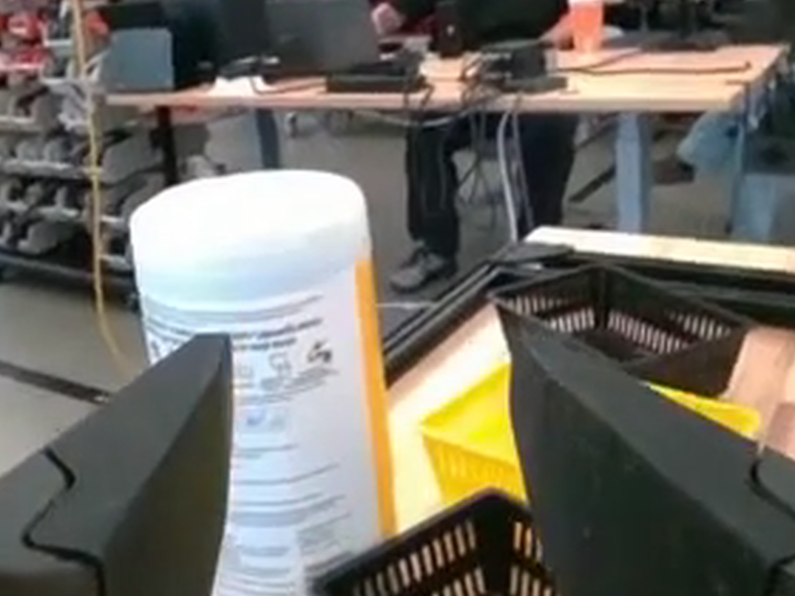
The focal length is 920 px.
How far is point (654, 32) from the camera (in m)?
2.66
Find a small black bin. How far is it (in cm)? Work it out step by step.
Location: (591, 316)
Edge pixels: (524, 283), (733, 364)
Span in the image = sqrt((733 - 524)^2 + (364 - 283)^2) = 224 px
Physical span ≈ 16.3 cm
Distance = focal length * physical span / span in the image = 920 * 16.3 / 224 = 66.9 cm
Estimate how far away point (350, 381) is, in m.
0.40
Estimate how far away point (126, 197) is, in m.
3.19
